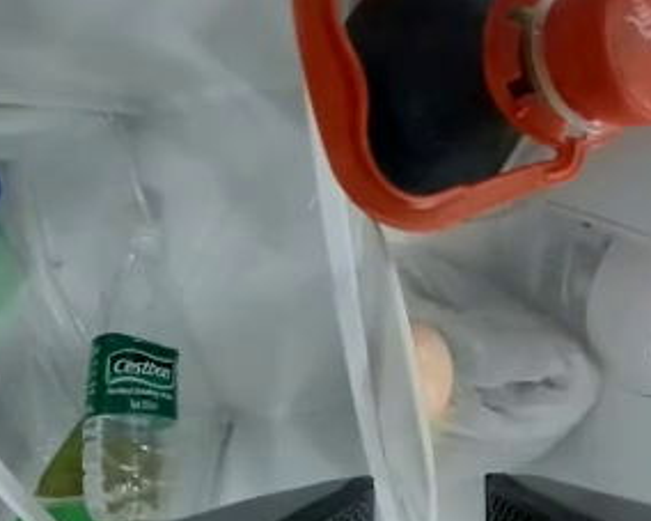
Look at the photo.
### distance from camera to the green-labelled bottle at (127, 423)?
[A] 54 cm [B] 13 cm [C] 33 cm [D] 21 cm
D

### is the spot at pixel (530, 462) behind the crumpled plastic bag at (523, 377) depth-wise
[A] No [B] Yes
B

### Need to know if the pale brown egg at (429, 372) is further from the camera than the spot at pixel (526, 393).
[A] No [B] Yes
A

